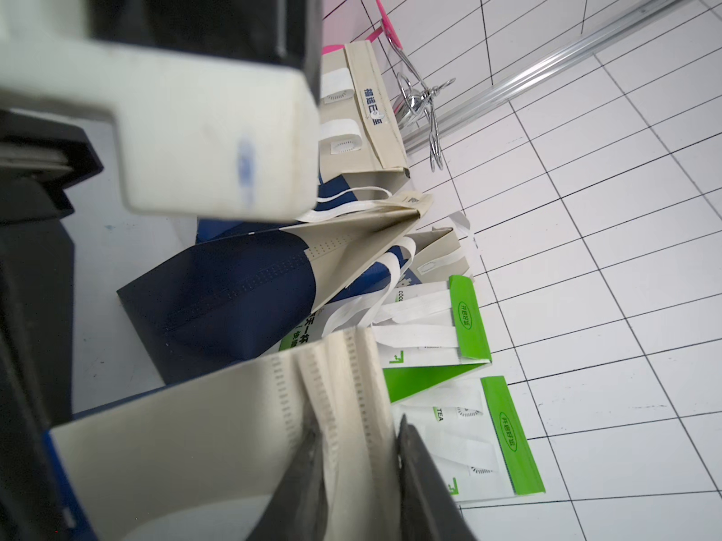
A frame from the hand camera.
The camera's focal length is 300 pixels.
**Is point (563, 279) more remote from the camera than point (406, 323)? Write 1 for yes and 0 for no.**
1

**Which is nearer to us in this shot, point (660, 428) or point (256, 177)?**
point (256, 177)

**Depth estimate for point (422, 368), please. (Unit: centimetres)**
34.0

